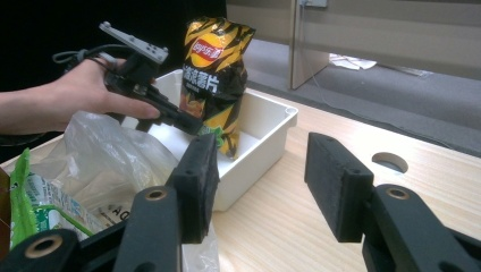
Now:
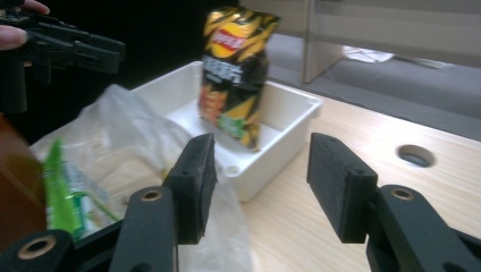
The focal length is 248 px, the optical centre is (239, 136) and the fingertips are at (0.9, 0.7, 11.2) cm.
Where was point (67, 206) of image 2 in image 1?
[30, 220]
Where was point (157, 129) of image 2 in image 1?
[125, 150]
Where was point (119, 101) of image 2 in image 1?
[85, 126]
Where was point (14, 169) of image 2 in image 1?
out of view
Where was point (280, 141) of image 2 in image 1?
[259, 149]
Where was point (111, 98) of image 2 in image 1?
[77, 124]
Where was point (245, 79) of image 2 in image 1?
[222, 89]
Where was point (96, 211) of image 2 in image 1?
[65, 225]
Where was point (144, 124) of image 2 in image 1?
[111, 145]
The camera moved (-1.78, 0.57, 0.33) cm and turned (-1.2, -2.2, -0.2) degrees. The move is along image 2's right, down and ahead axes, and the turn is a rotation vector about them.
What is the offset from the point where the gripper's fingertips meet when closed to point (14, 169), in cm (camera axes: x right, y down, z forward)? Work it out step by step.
Match in image 1: out of view, so can't triangulate
Depth by eye ≈ 18.2 cm
Right of the camera ≈ -16.8 cm
Down from the camera ≈ 2.5 cm
From the fingertips = (right, down, depth) - fingertips = (-16.8, 2.5, 18.2) - (0.9, 0.7, 11.2) = (-17.7, 1.8, 7.0) cm
Would closing now pinch that exact spot? no
